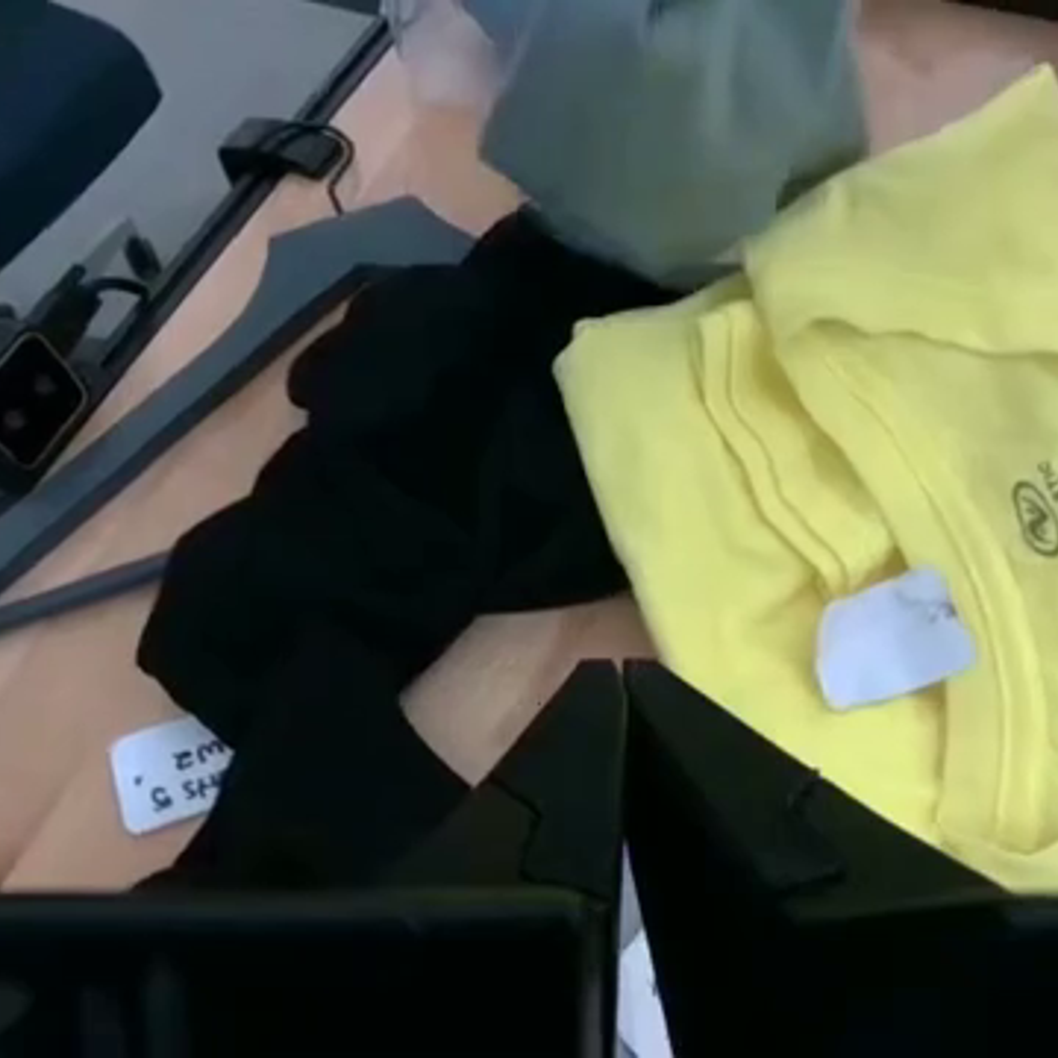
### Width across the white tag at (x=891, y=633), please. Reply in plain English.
From the image, the width of the white tag at (x=891, y=633) is estimated at 45 mm.

